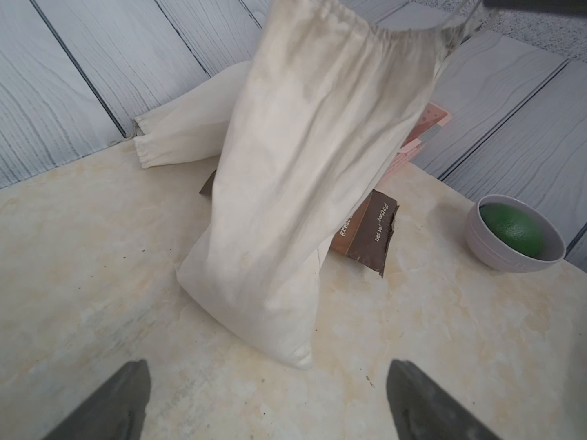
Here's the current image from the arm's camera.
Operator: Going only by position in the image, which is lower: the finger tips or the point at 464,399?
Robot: the point at 464,399
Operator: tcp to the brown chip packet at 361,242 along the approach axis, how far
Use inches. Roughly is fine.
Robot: approx. 9 inches
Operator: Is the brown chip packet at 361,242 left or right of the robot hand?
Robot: right
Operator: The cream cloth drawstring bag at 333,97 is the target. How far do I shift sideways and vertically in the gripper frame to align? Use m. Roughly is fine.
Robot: 0.05 metres right / 0.07 metres up
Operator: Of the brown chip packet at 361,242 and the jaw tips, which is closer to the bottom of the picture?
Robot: the jaw tips
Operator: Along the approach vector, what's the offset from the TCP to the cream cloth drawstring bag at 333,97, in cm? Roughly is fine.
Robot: approx. 13 centimetres
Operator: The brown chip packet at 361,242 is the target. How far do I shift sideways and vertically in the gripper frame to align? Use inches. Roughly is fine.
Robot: 5 inches right / 4 inches down
